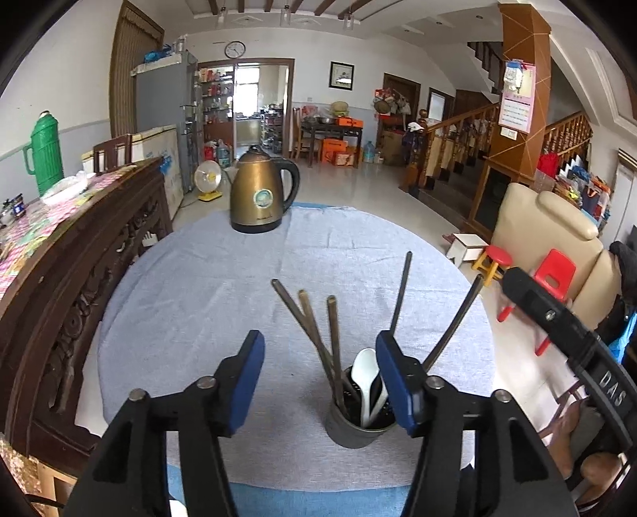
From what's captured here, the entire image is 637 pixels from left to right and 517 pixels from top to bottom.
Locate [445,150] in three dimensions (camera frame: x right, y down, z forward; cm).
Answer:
(173.1, -166.9, 269.1)

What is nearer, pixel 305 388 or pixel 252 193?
pixel 305 388

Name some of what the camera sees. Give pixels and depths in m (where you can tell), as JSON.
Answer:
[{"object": "green thermos", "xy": [46, 155]}, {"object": "carved wooden sideboard", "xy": [80, 259]}, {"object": "bronze kettle", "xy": [261, 195], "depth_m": 0.590}, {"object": "dark metal cup", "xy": [357, 430], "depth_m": 0.188}, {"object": "grey-blue cloth", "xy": [199, 278], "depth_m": 0.474}, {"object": "beige armchair", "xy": [557, 231]}]

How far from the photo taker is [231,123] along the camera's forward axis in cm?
355.2

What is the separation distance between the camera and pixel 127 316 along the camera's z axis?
1.195ft

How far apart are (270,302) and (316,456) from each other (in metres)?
0.279

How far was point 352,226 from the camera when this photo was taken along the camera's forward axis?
0.712 metres

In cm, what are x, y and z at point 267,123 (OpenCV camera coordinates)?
(-95.8, -284.3, 397.3)

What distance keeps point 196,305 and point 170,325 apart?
0.065m

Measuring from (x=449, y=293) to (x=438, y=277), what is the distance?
0.188 ft

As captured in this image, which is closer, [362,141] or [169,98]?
[169,98]

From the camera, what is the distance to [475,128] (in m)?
2.581

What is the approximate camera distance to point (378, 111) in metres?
4.004

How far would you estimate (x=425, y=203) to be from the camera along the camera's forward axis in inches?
109.45

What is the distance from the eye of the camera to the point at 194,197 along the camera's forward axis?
2427mm

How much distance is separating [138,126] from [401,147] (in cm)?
441.1

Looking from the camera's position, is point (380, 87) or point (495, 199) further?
point (380, 87)

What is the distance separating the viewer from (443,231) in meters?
2.200
